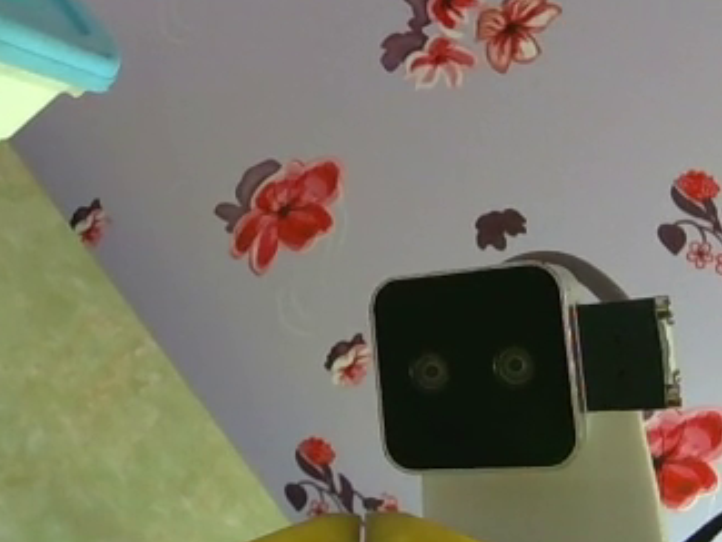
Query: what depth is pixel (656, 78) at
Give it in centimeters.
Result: 66.9 centimetres
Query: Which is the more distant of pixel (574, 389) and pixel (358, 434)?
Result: pixel (358, 434)
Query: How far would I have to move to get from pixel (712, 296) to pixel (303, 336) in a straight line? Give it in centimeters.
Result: 32.8 centimetres
